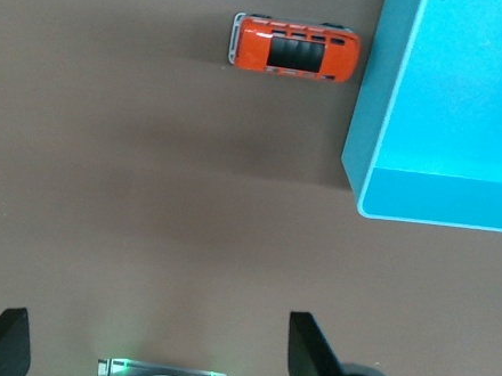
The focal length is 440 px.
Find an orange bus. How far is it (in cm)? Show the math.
Location: (312, 51)
Endpoints: (231, 39), (358, 56)
Size in pixels = sqrt((358 - 231)^2 + (56 - 39)^2) = 128 px
True size ≈ 11.7 cm
Depth = focal length * true size / size in pixels = 440 * 11.7 / 128 = 40.2 cm
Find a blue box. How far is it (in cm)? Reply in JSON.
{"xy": [448, 146], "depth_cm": 49.0}
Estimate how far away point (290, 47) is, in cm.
39.7
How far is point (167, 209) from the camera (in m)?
0.540
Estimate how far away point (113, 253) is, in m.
0.570
